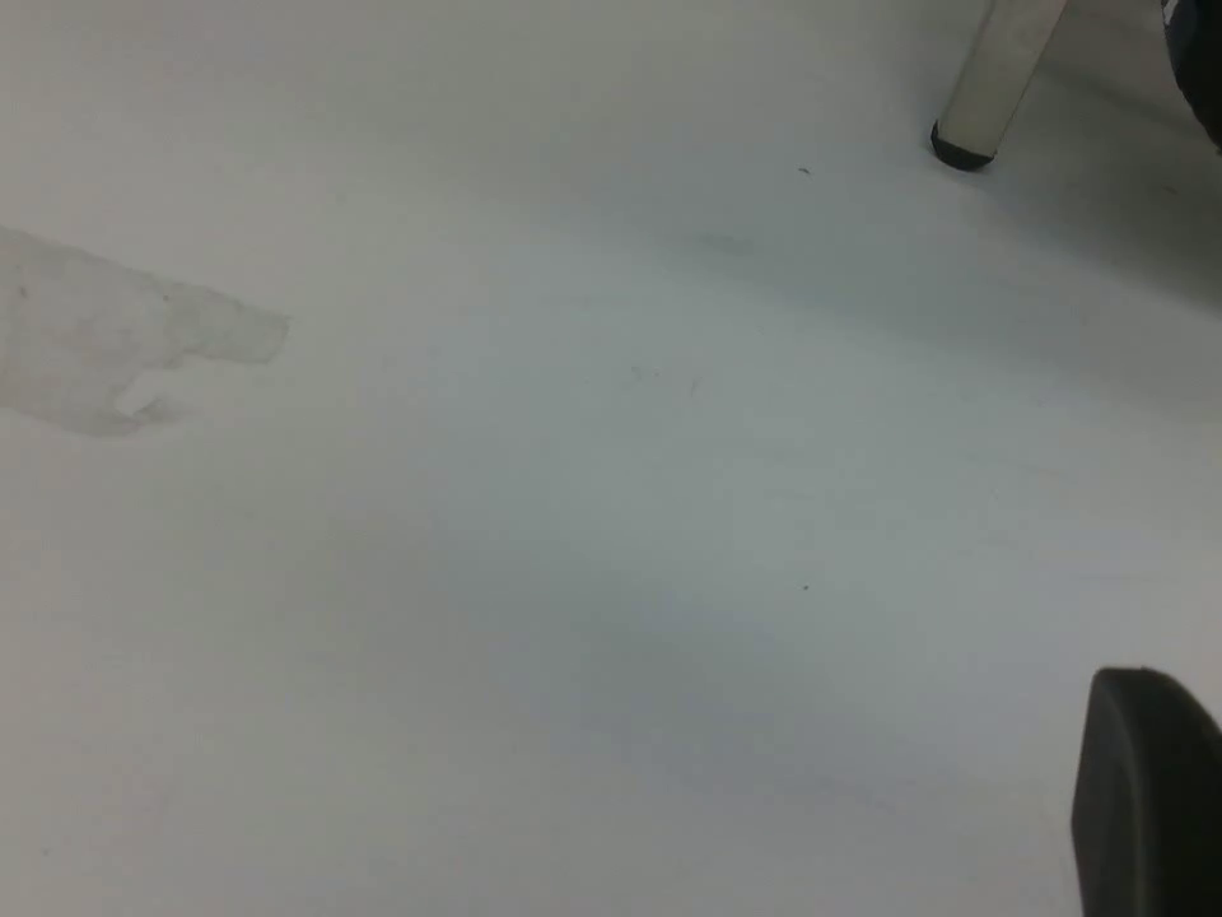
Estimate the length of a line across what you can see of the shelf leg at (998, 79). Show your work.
Real size: about 2.2 cm
Edges: (962, 63), (1025, 91)
Apparent size = sqrt((1025 - 962)^2 + (91 - 63)^2) = 69 px
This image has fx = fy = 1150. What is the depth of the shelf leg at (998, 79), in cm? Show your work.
Depth = focal length * real size / apparent size = 1150 * 2.2 / 69 = 36.7 cm
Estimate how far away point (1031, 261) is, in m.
0.373
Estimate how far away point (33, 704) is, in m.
0.189
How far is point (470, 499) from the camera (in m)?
0.243
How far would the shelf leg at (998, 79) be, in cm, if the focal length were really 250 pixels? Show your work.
Depth = focal length * real size / apparent size = 250 * 2.2 / 69 = 8.0 cm
